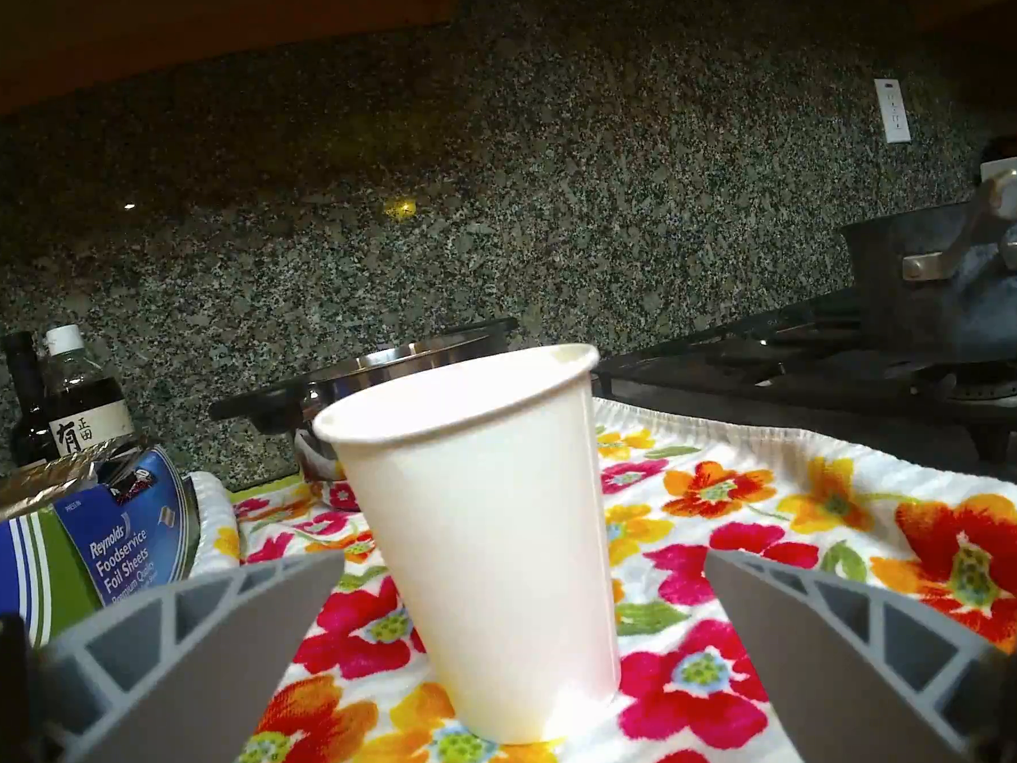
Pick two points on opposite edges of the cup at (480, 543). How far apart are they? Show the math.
Actual size ~ 12.6 cm
Edge pixels: (451, 364), (513, 743)
Size in pixels = sqrt((513 - 451)**2 + (743 - 364)**2) = 384 px
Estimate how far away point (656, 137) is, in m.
0.708
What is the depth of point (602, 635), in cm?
16.2
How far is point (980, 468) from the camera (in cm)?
23.3
